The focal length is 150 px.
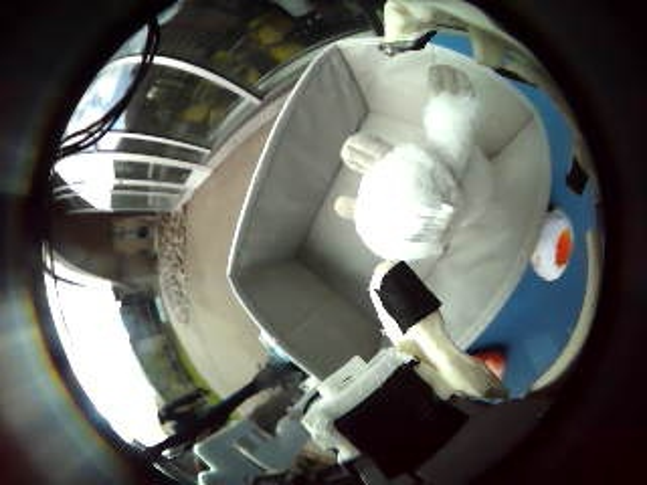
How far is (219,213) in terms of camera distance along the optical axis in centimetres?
197.9

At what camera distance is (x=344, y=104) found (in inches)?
6.77

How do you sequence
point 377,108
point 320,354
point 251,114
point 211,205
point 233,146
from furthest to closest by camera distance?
point 211,205, point 233,146, point 251,114, point 377,108, point 320,354

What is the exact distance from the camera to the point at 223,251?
1964mm

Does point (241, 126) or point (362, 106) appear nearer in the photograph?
point (362, 106)

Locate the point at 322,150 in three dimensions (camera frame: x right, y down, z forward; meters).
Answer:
(0.000, -0.123, 0.199)

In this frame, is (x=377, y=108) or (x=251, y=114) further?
(x=251, y=114)

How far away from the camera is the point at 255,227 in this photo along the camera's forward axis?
0.185 m

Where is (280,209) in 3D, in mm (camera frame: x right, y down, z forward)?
(-56, -39, 202)

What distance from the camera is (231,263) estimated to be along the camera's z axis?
182 millimetres

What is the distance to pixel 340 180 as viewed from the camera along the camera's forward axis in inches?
10.24

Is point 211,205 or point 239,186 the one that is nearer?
point 239,186

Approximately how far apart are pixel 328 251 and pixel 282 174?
0.517 feet

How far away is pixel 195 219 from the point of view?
2.576 meters

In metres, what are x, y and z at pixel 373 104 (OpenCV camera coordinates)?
(0.083, -0.219, 0.193)

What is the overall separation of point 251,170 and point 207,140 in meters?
0.980

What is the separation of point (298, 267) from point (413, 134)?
0.305 metres

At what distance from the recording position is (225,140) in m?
1.499

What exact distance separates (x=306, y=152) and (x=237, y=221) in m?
1.860

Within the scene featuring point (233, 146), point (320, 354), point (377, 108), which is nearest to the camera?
point (320, 354)

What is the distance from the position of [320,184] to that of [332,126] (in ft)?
0.300

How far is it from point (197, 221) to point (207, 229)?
0.606m

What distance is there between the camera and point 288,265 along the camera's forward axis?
0.279 m
